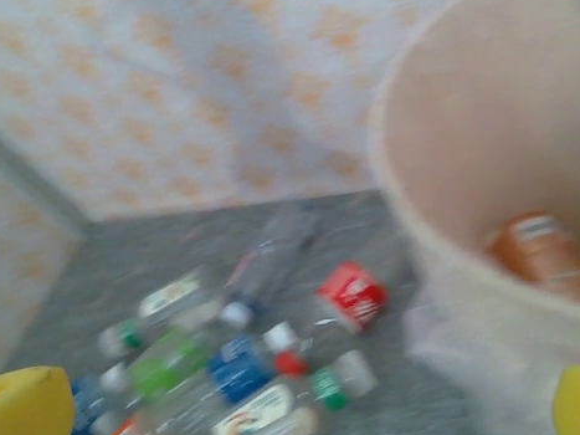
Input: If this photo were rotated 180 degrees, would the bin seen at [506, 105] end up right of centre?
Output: no
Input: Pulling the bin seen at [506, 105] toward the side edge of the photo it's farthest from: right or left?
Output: left
